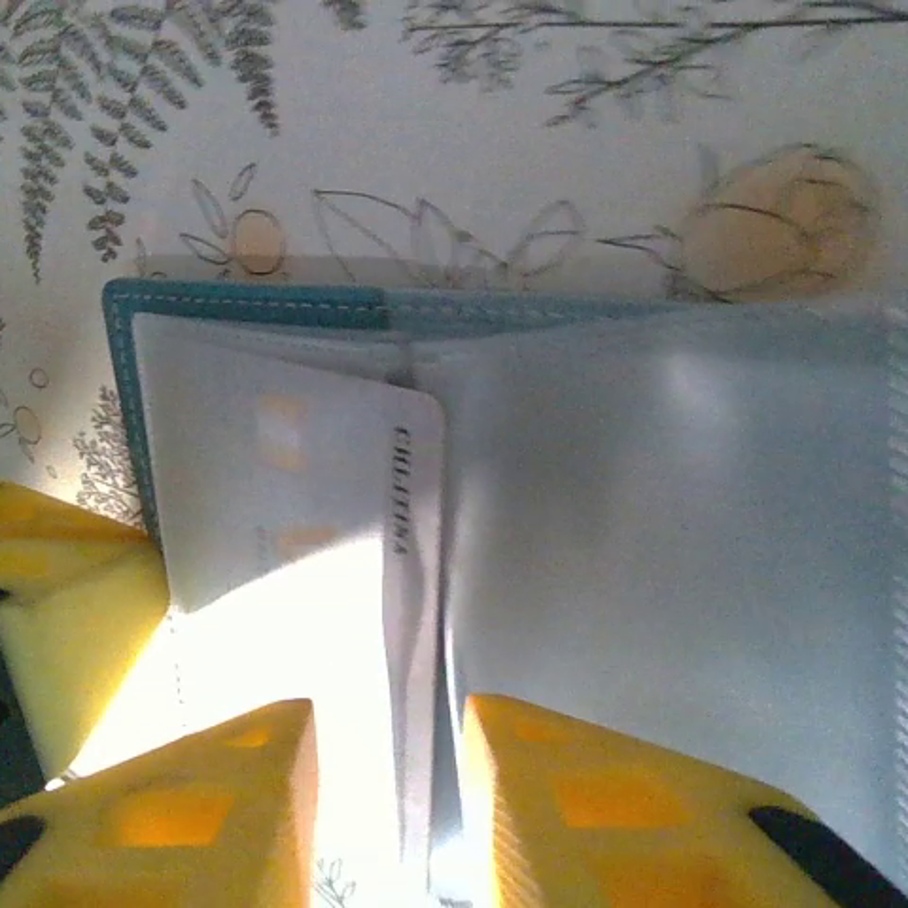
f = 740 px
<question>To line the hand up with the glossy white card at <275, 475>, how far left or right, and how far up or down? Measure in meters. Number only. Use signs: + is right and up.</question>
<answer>-0.018, 0.020</answer>
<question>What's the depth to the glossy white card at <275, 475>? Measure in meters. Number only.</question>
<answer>0.115</answer>
